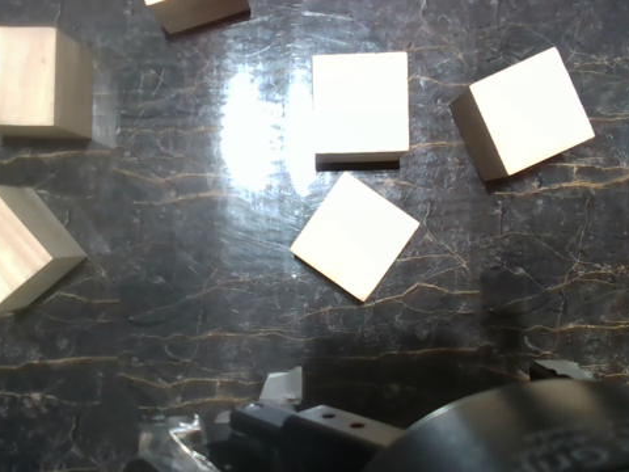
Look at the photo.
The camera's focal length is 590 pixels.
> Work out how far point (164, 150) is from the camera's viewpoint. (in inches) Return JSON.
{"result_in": 16.7}
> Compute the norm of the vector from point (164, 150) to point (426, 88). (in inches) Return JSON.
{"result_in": 7.5}
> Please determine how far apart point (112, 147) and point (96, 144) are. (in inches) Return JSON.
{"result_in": 0.4}
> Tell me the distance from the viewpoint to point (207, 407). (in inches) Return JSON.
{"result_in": 16.8}
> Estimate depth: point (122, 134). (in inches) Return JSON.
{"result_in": 16.7}
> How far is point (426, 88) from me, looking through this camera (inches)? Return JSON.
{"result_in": 16.6}
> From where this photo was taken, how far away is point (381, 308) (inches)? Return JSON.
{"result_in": 16.8}
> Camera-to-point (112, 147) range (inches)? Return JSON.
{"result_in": 16.7}
